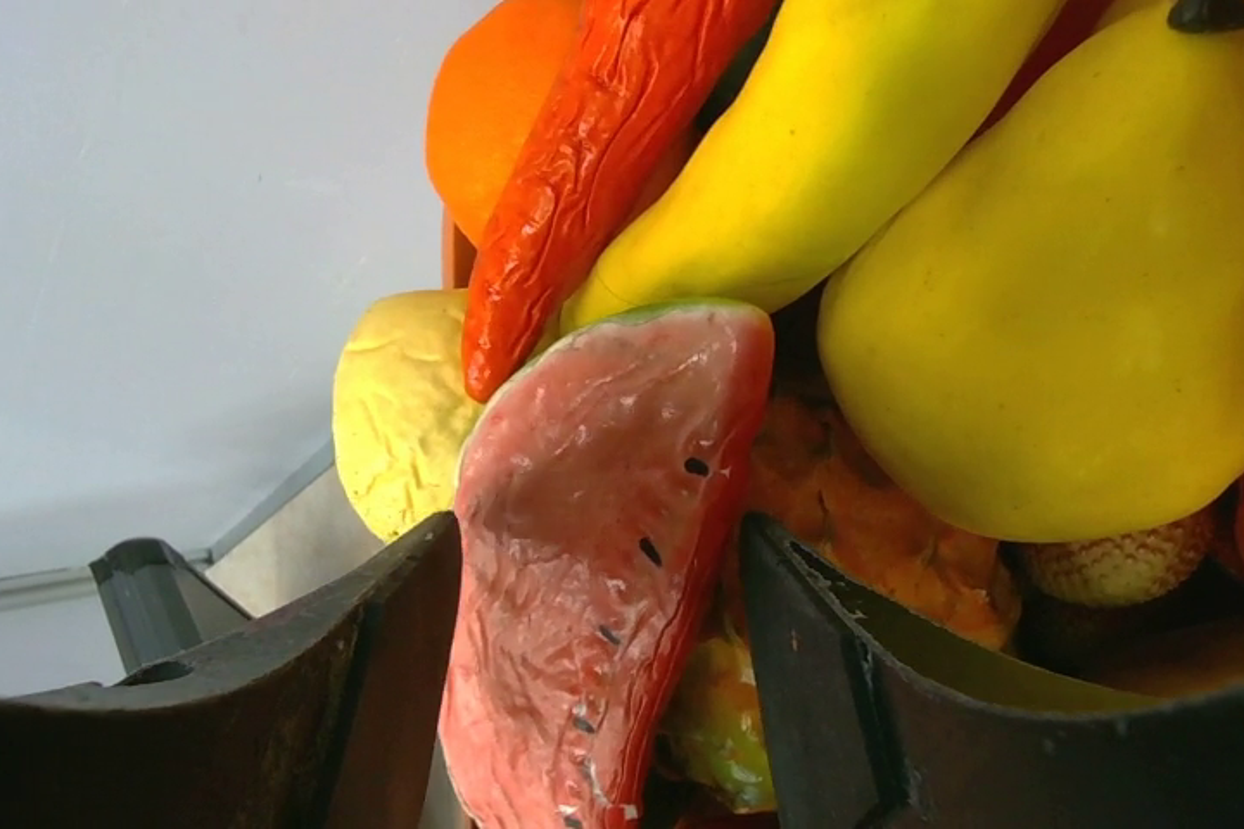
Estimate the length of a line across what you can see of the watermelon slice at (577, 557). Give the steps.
Physical span ≈ 4.7 cm
Edges: (462, 531), (715, 589)
Apparent span = √((715 - 462)² + (589 - 531)²) = 260 px
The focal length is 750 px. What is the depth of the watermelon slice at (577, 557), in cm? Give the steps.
Depth = focal length × physical span / apparent span = 750 × 4.7 / 260 = 13.6 cm
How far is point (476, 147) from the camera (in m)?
0.186
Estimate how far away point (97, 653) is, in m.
0.902
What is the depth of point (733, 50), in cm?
12.4
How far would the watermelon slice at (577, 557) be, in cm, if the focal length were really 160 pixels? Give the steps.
Depth = focal length × physical span / apparent span = 160 × 4.7 / 260 = 2.9 cm
